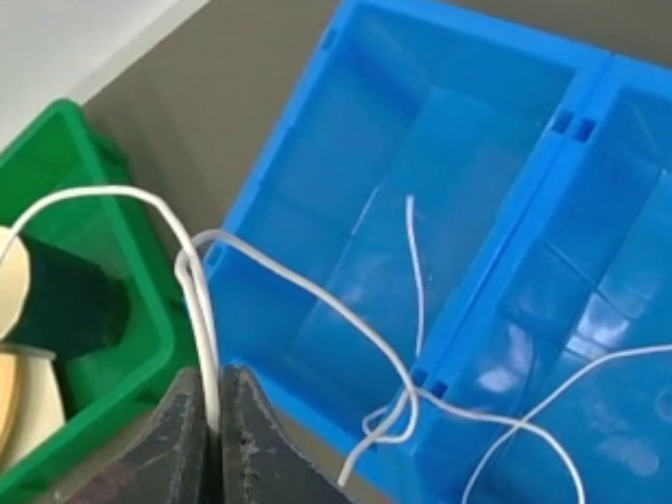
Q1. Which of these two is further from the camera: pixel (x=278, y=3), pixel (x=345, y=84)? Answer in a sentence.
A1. Pixel (x=278, y=3) is more distant.

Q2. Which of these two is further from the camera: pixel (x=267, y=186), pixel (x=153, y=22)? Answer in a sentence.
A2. Pixel (x=153, y=22) is more distant.

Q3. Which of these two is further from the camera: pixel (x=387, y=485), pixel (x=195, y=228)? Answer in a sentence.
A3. Pixel (x=195, y=228) is more distant.

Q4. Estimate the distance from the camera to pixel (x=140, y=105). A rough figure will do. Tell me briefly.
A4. Somewhere near 69cm.

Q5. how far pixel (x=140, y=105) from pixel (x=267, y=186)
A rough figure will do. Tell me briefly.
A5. Around 26cm.

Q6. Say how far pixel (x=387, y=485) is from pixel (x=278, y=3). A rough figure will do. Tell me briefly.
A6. 37cm

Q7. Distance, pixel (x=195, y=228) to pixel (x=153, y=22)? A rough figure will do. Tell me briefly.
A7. 20cm

